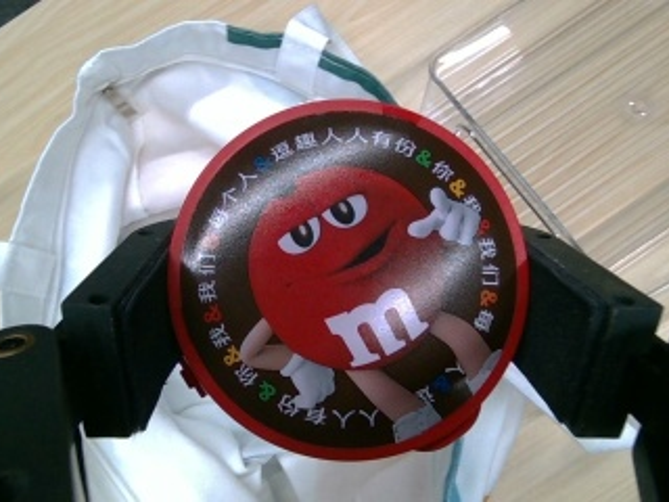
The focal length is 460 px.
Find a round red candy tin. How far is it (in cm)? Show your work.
Pixel: (348, 266)
Endpoints: (348, 101), (348, 459)
Span in the image = 459 - 101 = 358 px
Real span ≈ 6.3 cm
Depth = focal length · real span / span in the image = 460 · 6.3 / 358 = 8.1 cm
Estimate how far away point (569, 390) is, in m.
0.075
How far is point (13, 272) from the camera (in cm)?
23.2
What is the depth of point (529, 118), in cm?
30.7
